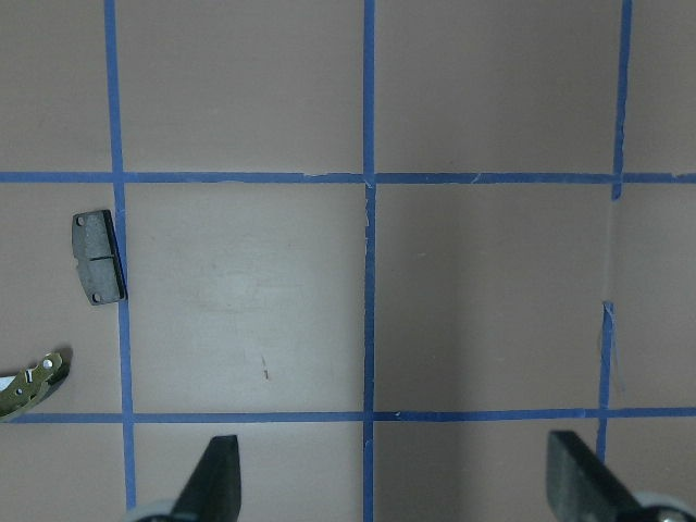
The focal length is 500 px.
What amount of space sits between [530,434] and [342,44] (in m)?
0.430

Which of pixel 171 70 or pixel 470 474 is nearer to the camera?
pixel 171 70

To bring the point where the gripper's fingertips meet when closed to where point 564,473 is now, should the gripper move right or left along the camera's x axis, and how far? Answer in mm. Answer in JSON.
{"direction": "right", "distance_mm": 44}

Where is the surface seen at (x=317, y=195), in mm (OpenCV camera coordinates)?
(-33, -66, 487)

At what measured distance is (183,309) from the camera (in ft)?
1.624

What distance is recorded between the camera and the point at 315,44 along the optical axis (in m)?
0.472

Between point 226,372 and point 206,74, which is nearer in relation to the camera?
point 206,74

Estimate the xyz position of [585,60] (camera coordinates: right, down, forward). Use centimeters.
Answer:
(22.3, -19.3, 47.9)

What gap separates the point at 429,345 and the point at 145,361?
0.927 feet

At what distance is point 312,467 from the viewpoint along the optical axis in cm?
51.6

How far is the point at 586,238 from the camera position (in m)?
0.498

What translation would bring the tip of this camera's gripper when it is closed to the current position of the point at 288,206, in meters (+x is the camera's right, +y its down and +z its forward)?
(-0.072, -0.113, 0.327)

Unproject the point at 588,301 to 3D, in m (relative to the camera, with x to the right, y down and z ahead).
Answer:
(0.238, 0.039, 0.505)

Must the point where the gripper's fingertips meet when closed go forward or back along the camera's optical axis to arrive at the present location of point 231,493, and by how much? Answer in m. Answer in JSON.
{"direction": "back", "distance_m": 0.025}

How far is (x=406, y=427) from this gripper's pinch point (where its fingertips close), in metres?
0.373

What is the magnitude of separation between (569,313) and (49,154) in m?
0.528

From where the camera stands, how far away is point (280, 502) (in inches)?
20.45

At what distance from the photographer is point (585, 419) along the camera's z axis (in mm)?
518

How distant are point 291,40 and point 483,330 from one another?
0.334 metres

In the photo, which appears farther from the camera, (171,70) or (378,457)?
(378,457)

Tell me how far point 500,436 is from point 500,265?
0.177 m

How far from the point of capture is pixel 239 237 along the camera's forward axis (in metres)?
0.489

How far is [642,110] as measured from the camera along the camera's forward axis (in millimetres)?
486

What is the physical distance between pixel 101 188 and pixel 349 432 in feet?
1.117

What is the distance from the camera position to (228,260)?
1.611 ft
